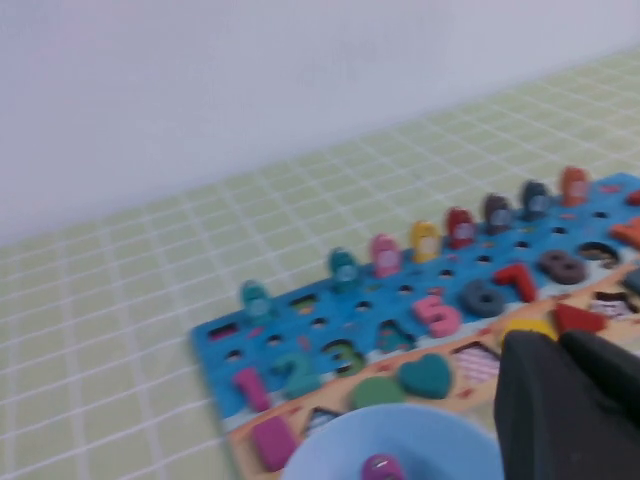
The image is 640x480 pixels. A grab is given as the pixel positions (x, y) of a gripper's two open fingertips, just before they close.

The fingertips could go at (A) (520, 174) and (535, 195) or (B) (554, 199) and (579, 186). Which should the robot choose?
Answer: B

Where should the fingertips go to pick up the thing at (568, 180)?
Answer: [[547, 191], [599, 196]]

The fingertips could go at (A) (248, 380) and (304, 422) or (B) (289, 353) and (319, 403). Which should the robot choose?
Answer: B

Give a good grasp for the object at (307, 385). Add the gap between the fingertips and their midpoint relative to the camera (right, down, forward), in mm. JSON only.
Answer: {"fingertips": [[266, 355], [339, 404]], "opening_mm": 80, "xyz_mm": [-15, 93, 429]}

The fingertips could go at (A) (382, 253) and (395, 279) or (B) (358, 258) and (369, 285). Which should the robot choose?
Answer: A

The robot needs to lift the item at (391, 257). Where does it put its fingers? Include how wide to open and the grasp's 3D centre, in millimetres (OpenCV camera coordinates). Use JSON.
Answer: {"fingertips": [[362, 270], [410, 262]], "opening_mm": 41, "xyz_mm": [56, 17, 520]}

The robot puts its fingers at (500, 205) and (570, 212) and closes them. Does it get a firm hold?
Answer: Yes

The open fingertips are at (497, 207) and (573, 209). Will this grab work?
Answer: Yes

